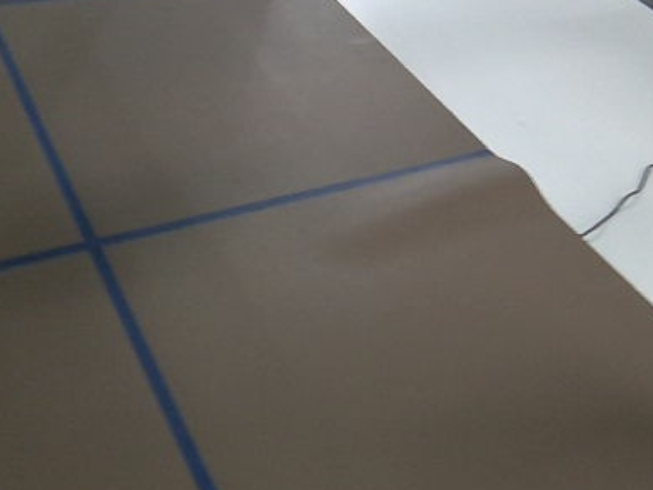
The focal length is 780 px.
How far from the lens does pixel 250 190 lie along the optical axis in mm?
696

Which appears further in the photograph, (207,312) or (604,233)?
(604,233)

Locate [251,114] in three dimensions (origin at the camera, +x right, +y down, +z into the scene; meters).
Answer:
(-0.073, -0.129, 0.784)

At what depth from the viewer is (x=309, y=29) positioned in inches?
36.64

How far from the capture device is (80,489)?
47.3 cm

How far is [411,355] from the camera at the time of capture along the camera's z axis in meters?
0.576

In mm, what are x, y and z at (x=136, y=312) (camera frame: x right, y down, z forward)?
(-137, 49, 577)

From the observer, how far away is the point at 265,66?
85.3 cm

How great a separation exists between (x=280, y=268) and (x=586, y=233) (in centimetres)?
41.2

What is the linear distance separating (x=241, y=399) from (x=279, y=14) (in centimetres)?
56.2

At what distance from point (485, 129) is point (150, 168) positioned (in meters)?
0.483

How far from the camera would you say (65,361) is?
53.9cm

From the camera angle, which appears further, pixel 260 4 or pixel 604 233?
pixel 260 4

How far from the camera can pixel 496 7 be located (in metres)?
1.293

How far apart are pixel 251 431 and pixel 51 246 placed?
0.227 metres

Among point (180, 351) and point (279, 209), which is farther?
point (279, 209)

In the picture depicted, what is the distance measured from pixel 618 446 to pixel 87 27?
2.227 feet

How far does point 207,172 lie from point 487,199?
0.258 m

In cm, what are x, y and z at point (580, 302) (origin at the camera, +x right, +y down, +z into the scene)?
(21.1, 4.8, 63.7)

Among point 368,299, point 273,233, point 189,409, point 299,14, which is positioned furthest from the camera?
point 299,14

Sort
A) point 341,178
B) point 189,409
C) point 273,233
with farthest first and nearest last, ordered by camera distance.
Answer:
point 341,178 → point 273,233 → point 189,409

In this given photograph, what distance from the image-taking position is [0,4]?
2.888 feet

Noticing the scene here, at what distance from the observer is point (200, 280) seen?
609 millimetres
